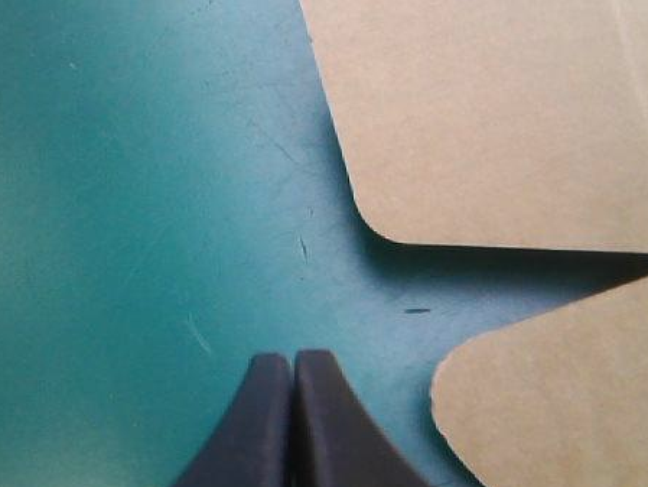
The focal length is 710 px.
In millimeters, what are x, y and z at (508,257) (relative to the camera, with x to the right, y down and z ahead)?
(71, 5, 279)

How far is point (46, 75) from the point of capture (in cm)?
31.6

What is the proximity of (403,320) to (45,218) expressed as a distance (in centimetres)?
15.4

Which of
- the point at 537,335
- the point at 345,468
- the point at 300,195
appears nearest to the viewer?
the point at 345,468

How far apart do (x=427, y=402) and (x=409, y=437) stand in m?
0.01

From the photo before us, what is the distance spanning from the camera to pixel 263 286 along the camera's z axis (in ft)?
0.93

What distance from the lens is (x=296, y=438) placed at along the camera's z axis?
9.9cm

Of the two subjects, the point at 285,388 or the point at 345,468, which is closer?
the point at 345,468

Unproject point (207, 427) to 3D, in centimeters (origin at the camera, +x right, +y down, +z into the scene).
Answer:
(-4.4, 6.9, 27.0)

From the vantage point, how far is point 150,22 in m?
0.32

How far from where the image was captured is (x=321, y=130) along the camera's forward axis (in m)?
0.30

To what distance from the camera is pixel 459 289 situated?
27.8cm

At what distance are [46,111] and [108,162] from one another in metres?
0.04

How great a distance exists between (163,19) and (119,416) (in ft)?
0.58

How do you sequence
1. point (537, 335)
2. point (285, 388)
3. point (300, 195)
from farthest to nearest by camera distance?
point (300, 195) > point (537, 335) > point (285, 388)

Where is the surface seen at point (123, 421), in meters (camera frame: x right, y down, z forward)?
(-0.076, 0.068, 0.272)

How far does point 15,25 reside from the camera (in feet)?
1.06

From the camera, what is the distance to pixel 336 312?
278 millimetres

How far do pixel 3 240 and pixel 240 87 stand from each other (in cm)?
11.9

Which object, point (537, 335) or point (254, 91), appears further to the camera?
point (254, 91)

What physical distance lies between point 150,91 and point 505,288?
0.562 feet

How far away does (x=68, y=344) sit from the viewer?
0.28 meters

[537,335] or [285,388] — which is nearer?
[285,388]
